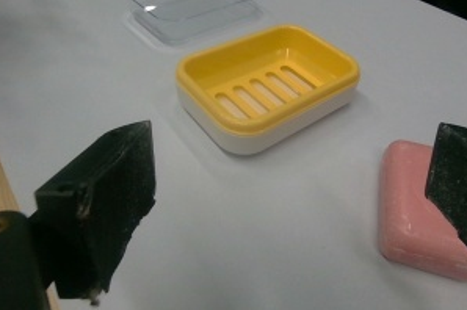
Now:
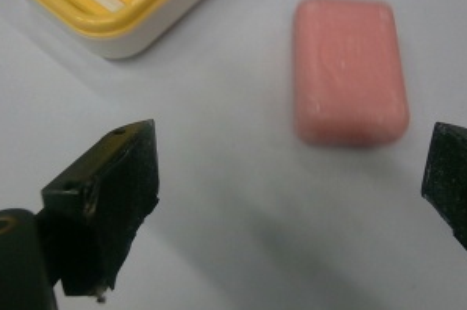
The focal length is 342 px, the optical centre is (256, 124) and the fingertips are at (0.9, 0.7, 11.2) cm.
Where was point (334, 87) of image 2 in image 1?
[423, 212]
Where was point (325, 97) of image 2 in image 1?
[415, 219]
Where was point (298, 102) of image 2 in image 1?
[388, 219]
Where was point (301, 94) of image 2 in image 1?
[393, 212]
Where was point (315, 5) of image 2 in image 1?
[407, 146]
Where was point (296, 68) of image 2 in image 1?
[388, 191]
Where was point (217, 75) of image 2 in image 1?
[313, 186]
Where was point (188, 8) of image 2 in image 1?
[297, 131]
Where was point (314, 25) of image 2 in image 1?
[406, 160]
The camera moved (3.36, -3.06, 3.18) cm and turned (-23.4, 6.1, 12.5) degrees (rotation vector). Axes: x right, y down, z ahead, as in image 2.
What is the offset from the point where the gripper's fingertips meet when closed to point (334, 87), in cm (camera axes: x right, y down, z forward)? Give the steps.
Same point in image 1: (423, 212)
Lens distortion: small
With the camera's turn undone = (423, 212) rotated by (23.4, -6.1, -12.5) degrees = (379, 37)
Disparity in y = 37 − 87 = -50 px
Pixels from centre = 37 − 124 = -87 px
Depth = (focal length × move down − pixels from centre × move ahead) / disparity = (342 × (-3.06) − (-87) × 3.18) / (-50) = (-1046.52 − (-276.66)) / (-50) = -769.86 / (-50) = 15.4 cm
Right of the camera = (x − centre x) × depth / focal length = (334 − 256) × 15.4 / 342 = 3.5 cm
Down from the camera = (y − centre y) × depth / focal length = (87 − 124) × 15.4 / 342 = -1.7 cm
From the fingertips = (right, down, depth) − fingertips = (3.5, -1.7, 15.4) − (0.9, 0.7, 11.2) = (2.6, -2.4, 4.2) cm
Would the fingertips close on that exact spot? no
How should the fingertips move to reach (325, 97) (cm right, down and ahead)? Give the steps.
Same point in image 1: (415, 219)
Lens distortion: small
With the camera's turn undone = (415, 219) rotated by (23.4, -6.1, -12.5) degrees = (372, 46)
Disparity in y = 46 − 97 = -51 px
Pixels from centre = 46 − 124 = -78 px
Depth = (focal length × move down − pixels from centre × move ahead) / disparity = (342 × (-3.06) − (-78) × 3.18) / (-51) = (-1046.52 − (-248.04)) / (-51) = -798.48 / (-51) = 15.7 cm
Right of the camera = (x − centre x) × depth / focal length = (325 − 256) × 15.7 / 342 = 3.2 cm
Down from the camera = (y − centre y) × depth / focal length = (97 − 124) × 15.7 / 342 = -1.2 cm
From the fingertips = (right, down, depth) − fingertips = (3.2, -1.2, 15.7) − (0.9, 0.7, 11.2) = (2.3, -1.9, 4.5) cm
Would the fingertips close on that exact spot? no
